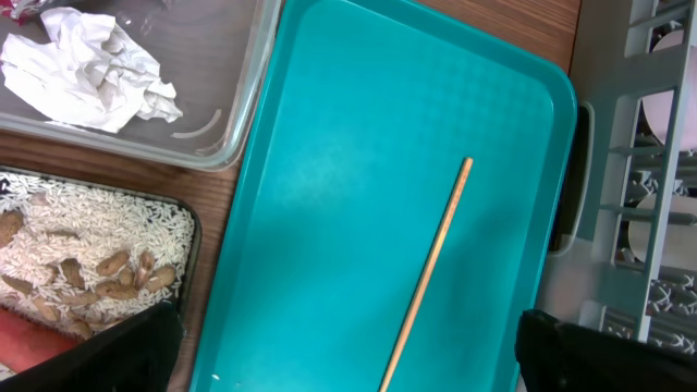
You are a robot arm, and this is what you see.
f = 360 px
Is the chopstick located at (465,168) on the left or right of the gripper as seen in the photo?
Hmm, right.
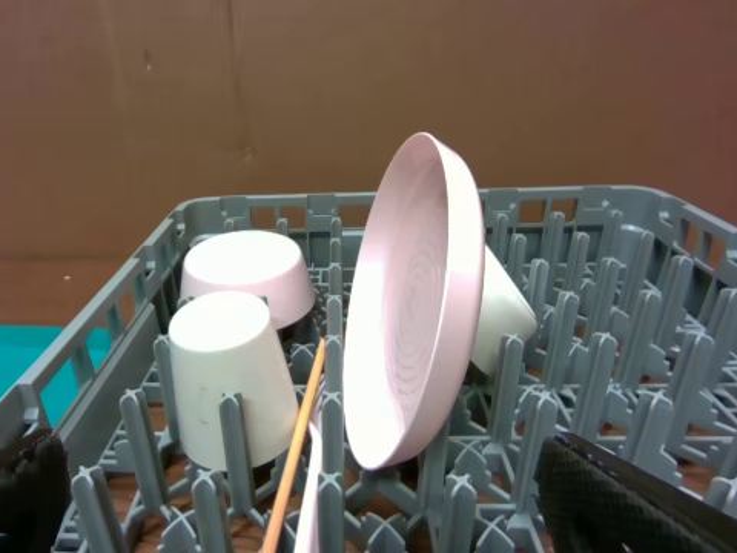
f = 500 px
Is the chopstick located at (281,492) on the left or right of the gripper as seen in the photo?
Hmm, left.
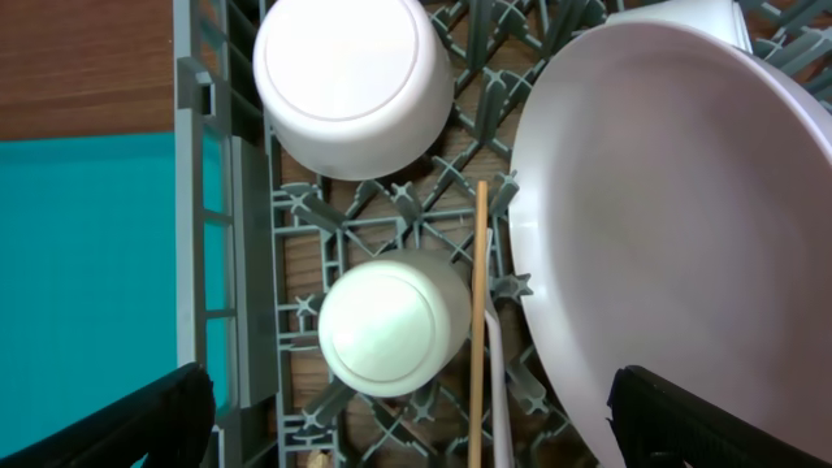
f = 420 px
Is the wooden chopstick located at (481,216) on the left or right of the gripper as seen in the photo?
Hmm, right.
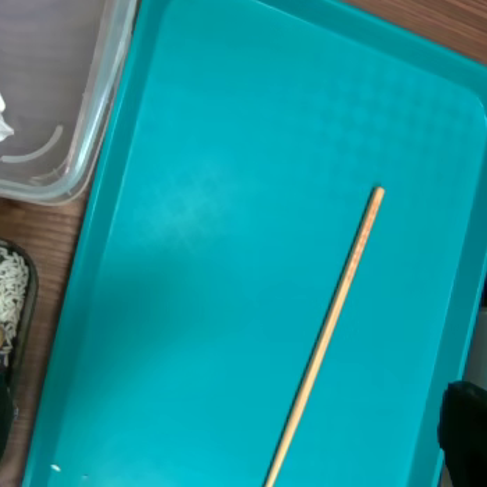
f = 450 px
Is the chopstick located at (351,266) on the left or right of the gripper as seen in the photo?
Hmm, right.
